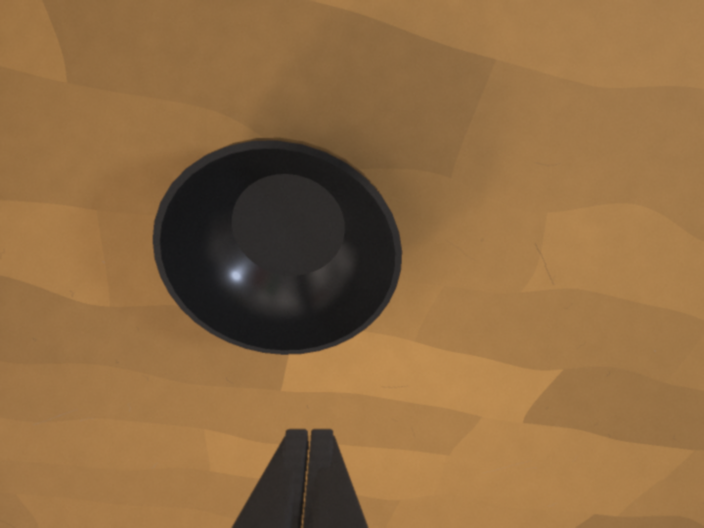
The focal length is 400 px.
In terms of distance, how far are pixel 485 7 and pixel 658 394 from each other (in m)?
0.288

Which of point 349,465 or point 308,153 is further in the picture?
point 349,465

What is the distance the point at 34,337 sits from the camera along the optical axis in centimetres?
24.4

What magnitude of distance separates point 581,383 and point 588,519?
195 mm

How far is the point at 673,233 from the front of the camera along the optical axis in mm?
219

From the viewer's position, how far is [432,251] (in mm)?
221

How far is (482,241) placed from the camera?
218 mm

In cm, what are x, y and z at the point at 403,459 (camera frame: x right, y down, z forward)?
(4.1, 15.6, 31.9)

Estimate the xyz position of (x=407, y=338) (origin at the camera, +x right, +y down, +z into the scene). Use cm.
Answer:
(3.5, 4.7, 25.3)

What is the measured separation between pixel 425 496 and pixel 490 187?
0.924ft

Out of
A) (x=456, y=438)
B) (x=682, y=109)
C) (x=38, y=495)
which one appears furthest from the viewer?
(x=38, y=495)

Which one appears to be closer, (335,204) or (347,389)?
(335,204)

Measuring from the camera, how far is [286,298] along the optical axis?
0.718ft

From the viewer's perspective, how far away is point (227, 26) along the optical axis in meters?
0.163

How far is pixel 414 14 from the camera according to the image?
0.533 feet

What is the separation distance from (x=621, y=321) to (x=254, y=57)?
0.844 feet

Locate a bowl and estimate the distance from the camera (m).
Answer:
(277,246), 0.212 m

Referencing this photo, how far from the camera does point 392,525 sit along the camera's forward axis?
14.62 inches
